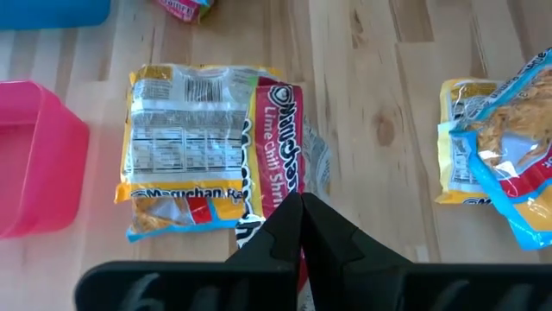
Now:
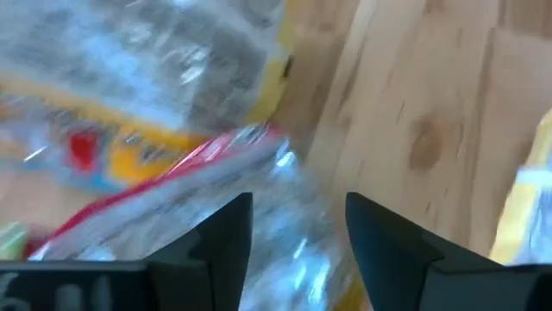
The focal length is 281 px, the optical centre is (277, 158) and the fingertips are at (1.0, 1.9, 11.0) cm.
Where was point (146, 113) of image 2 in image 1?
[232, 175]
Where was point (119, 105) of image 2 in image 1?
[218, 176]
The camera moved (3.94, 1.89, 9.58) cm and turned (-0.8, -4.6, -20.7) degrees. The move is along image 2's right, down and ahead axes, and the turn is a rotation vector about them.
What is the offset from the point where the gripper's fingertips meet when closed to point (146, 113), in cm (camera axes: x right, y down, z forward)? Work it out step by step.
Match in image 1: (232, 175)
Lens distortion: small
With the camera's turn undone = (232, 175) rotated by (0.8, 4.6, 20.7) degrees = (252, 158)
Parallax in x = 252 - 146 = 106 px
Pixels from centre = 252 - 277 = -25 px
Depth = (focal length * move right - pixels from centre * move ahead) / parallax = (281 * 3.94 - (-25) * 9.58) / 106 = (1107.14 - (-239.5)) / 106 = 1346.64 / 106 = 12.7 cm
Right of the camera = (x - centre x) * depth / focal length = (146 - 277) * 12.7 / 281 = -5.9 cm
Down from the camera = (y - centre y) * depth / focal length = (113 - 158) * 12.7 / 281 = -2.0 cm
From the fingertips = (right, down, depth) - fingertips = (-5.9, -2.0, 12.7) - (1.0, 1.9, 11.0) = (-6.9, -3.9, 1.7) cm
Would the fingertips close on that exact spot? no
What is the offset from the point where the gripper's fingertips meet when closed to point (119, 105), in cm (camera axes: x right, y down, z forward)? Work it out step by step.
Match in image 1: (218, 176)
Lens distortion: small
With the camera's turn undone = (218, 176) rotated by (0.8, 4.6, 20.7) degrees = (239, 154)
Parallax in x = 239 - 119 = 120 px
Pixels from centre = 239 - 277 = -38 px
Depth = (focal length * move right - pixels from centre * move ahead) / parallax = (281 * 3.94 - (-38) * 9.58) / 120 = (1107.14 - (-364.04)) / 120 = 1471.18 / 120 = 12.3 cm
Right of the camera = (x - centre x) * depth / focal length = (119 - 277) * 12.3 / 281 = -6.9 cm
Down from the camera = (y - centre y) * depth / focal length = (105 - 158) * 12.3 / 281 = -2.3 cm
From the fingertips = (right, down, depth) - fingertips = (-6.9, -2.3, 12.3) - (1.0, 1.9, 11.0) = (-7.9, -4.2, 1.3) cm
Would the fingertips close on that exact spot? no
